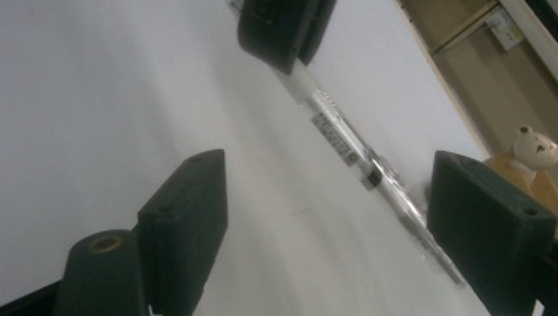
Question: What's the z-distance of the point at (342, 315) from the camera? Measure in cm. Round it. Use a full sentence.
Answer: From the lens, the point at (342, 315) is about 19 cm away.

Question: Which is the more distant of the point at (520, 260) and the point at (448, 302)? Use a full sentence.
Answer: Of the point at (520, 260) and the point at (448, 302), the one with the larger depth is the point at (448, 302).

Question: The point at (270, 61) or the point at (258, 129): which one is farther away from the camera? Use a full sentence.
Answer: Between the point at (270, 61) and the point at (258, 129), the greater distance from the camera belongs to the point at (258, 129).

Question: Depth estimate for the point at (473, 125), please. Measure in cm. Round it. Use a full sentence.
Answer: The estimated depth of the point at (473, 125) from the camera is 157 cm.

Question: How far away does the point at (106, 265) sit from the point where this was shot? Measure in cm. Round it. Use a full sentence.
Answer: In this image, the depth of the point at (106, 265) is roughly 6 cm.

